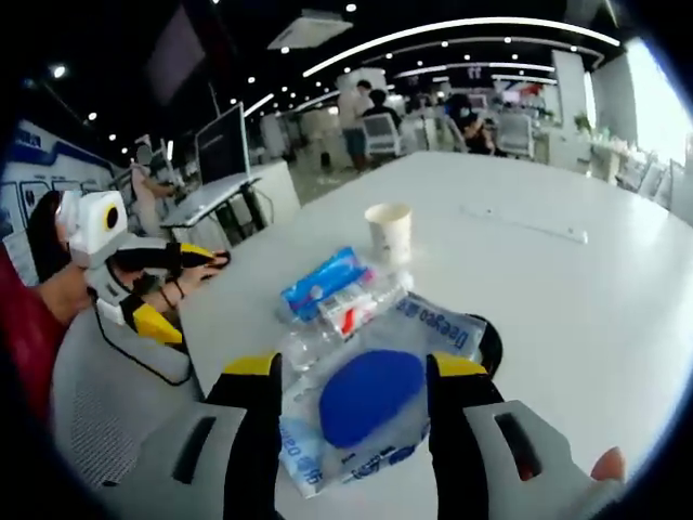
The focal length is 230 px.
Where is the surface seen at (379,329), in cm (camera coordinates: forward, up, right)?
(22.8, -7.6, 2.9)

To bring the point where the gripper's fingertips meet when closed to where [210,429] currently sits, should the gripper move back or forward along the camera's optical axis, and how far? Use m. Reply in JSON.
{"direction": "back", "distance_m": 0.084}

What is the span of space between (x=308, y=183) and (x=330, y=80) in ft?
7.592

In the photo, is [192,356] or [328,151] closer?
[192,356]

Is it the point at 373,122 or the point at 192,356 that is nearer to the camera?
the point at 192,356

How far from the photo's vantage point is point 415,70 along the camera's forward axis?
2.460 metres

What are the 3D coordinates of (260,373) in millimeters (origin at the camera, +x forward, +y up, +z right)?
(82, -49, -38)

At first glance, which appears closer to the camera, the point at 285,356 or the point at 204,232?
the point at 285,356

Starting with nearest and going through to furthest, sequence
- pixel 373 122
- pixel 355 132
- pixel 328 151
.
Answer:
1. pixel 373 122
2. pixel 355 132
3. pixel 328 151

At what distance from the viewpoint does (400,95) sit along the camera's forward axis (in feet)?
9.403

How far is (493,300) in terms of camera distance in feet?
0.827

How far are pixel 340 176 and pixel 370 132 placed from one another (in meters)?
1.347

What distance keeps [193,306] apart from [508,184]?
0.862m

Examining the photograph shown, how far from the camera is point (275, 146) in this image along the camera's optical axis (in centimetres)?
438.6

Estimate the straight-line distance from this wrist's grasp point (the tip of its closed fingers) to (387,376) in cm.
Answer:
7.8

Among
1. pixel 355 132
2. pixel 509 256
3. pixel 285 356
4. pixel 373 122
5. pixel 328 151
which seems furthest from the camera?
pixel 328 151

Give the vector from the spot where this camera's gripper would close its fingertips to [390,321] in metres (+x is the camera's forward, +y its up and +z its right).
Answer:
(0.101, -0.012, 0.029)

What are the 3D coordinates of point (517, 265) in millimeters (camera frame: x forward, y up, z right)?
(286, -16, 254)

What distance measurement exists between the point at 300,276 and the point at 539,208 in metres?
0.552

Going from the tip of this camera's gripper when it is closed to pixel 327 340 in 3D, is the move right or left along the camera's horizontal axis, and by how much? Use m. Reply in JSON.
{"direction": "left", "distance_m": 0.036}

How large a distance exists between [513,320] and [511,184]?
510mm

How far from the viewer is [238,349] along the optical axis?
0.279 meters

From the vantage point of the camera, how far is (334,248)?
17.63 inches

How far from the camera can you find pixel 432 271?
32.9 centimetres

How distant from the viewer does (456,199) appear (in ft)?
1.688

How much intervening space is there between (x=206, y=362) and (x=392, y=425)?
0.898ft

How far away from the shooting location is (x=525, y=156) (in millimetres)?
2012
